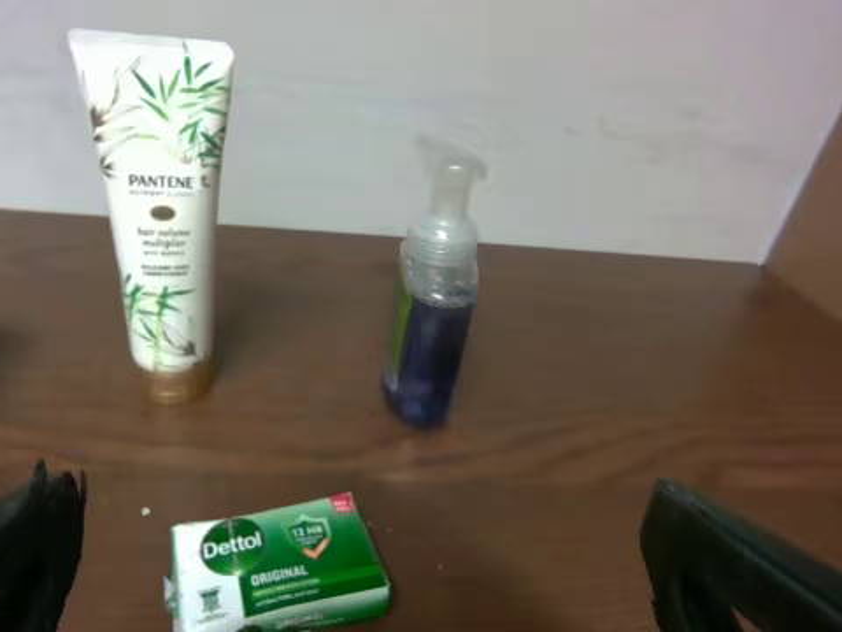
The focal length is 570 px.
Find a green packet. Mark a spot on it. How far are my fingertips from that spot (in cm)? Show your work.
Where the fingertips would meet: at (358, 522), depth ≈ 9.5 cm
Green packet: at (278, 569), depth ≈ 23.3 cm
Forward = object depth − fingertip depth = 23.3 − 9.5 = 13.8 cm
Right of the fingertips ≈ -3.3 cm
Down from the fingertips ≈ 7.0 cm
Total distance = √(forward² + right² + down²) = √(13.8² + (-3.3)² + 7.0²) = 15.8 cm
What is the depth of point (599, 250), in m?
0.645
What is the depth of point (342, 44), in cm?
52.0
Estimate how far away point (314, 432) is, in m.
0.347
